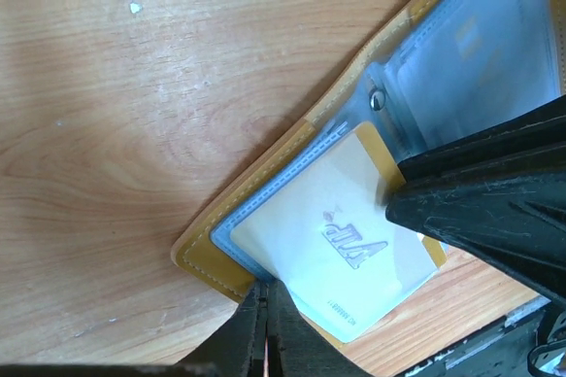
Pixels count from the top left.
<question>Determine whether the gripper lies to the right or left of the whitish credit card @ (336, 262) in image coordinates.</question>
<answer>Left</answer>
<question>in the frame, does the mustard-yellow card holder @ (208, 260) sit left or right of the whitish credit card @ (336, 262)?</question>
<answer>Left</answer>
